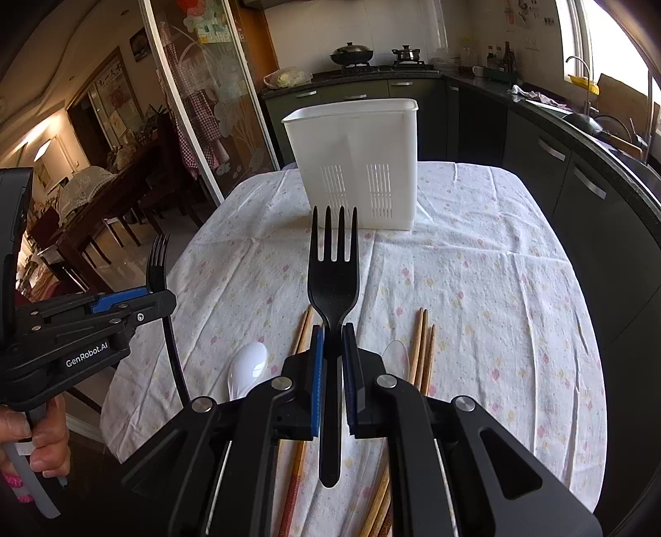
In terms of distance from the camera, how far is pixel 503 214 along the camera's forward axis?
0.30 metres

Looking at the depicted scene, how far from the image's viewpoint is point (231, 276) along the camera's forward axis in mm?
322

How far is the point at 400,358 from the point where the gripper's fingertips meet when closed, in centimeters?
10.0

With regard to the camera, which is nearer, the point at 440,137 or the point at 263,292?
the point at 263,292

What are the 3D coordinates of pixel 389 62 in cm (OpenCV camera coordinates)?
(50.3, -172.0, 151.1)

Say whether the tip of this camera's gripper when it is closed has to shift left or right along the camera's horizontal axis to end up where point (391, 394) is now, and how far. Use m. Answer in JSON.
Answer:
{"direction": "right", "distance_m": 0.017}

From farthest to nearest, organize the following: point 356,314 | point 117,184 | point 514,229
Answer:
point 117,184
point 514,229
point 356,314

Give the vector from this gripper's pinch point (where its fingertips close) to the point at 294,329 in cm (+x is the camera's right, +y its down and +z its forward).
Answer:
(-3.4, 2.0, 12.1)

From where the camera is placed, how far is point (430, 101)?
1340mm

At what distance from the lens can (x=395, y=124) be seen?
20.9 cm

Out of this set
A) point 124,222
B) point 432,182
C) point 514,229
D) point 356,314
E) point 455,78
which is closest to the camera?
point 356,314

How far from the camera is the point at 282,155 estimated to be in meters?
1.84

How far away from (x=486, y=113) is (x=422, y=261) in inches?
41.66

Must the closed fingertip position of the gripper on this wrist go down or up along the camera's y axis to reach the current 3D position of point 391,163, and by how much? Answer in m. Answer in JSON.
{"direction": "up", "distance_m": 0.151}

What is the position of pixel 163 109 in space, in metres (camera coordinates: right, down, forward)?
(-1.676, -1.663, 1.789)

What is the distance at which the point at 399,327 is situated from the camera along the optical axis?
8.96 inches

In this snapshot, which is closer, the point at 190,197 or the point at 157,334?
the point at 157,334

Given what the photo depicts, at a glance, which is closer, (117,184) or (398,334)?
(398,334)

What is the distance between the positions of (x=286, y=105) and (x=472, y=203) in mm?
1670

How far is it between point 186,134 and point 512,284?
1.21 m

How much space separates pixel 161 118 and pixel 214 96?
461 millimetres

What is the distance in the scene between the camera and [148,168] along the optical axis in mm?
1696

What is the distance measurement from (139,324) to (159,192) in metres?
1.94

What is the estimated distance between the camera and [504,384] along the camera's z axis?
16.4cm

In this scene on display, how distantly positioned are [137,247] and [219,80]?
1.85 metres

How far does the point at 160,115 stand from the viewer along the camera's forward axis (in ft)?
3.67

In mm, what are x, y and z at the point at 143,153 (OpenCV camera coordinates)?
(-1484, -955, 1481)
